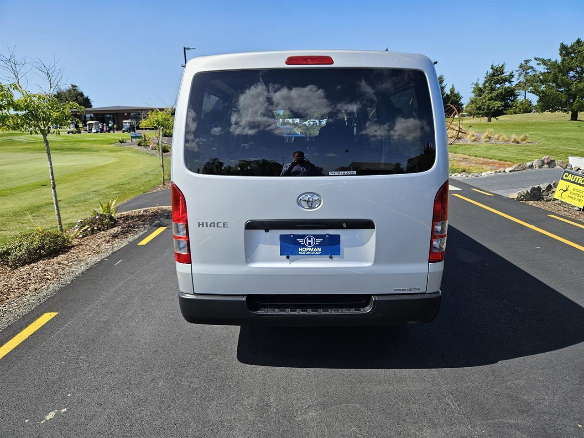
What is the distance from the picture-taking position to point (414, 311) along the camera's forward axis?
2.84 m

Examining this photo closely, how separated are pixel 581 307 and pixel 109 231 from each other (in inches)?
300

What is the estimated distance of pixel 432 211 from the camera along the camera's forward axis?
2.73m

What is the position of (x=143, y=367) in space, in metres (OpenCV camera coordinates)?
(-1.20, 1.20, 3.13)

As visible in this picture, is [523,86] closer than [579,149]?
No

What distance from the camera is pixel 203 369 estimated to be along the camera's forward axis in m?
3.11

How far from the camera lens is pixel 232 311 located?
9.31ft

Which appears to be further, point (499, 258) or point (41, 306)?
point (499, 258)

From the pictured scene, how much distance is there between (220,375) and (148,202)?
9.59m

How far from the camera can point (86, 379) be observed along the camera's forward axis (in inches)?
117

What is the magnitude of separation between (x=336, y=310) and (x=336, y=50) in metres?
1.84

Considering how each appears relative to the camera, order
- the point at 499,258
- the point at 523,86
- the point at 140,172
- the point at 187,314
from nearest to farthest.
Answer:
the point at 187,314, the point at 499,258, the point at 140,172, the point at 523,86

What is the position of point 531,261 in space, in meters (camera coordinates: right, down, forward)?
(3.48, 0.62, 5.63)

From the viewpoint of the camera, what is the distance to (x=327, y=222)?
8.87 ft

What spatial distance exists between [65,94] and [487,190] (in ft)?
274

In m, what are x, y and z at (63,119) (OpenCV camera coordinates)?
(-4.48, -1.95, 7.60)

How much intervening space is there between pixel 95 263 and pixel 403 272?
4.85 metres

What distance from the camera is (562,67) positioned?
56281 mm

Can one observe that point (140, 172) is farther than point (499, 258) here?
Yes

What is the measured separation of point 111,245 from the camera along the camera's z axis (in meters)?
6.84

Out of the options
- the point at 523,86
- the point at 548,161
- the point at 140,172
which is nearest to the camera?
the point at 548,161

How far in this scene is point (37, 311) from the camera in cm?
422

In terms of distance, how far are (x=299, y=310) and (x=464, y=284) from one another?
290cm
